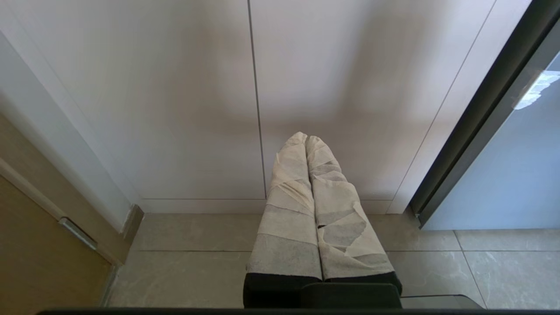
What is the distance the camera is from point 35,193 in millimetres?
640

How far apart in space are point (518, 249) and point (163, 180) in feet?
4.152

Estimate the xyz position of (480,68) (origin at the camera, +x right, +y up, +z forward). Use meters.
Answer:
(0.449, 0.203, 0.649)

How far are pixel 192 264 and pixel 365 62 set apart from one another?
0.845 metres

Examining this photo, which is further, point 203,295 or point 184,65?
point 203,295

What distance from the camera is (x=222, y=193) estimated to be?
3.337 ft

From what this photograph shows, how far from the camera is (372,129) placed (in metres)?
0.789

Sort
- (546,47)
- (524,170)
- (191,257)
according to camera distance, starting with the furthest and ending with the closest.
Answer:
(191,257), (524,170), (546,47)

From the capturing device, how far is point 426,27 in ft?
1.890

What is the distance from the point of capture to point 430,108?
73.3 centimetres

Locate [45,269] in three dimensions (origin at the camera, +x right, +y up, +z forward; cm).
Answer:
(-55.7, -26.1, 67.8)

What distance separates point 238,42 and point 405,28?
33.6 cm

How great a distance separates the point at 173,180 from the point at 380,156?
0.668 meters

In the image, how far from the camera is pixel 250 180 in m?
0.963

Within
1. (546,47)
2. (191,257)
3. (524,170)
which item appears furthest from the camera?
(191,257)

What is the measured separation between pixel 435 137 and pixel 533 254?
643 mm

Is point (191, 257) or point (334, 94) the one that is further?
point (191, 257)

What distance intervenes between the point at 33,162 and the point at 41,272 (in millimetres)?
262

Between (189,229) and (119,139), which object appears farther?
(189,229)

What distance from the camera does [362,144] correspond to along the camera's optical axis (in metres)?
0.833

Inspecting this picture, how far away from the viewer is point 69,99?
69.1 centimetres

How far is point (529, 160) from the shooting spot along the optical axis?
76.1 cm

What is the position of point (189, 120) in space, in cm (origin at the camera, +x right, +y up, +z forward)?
(-23.9, 10.1, 75.6)
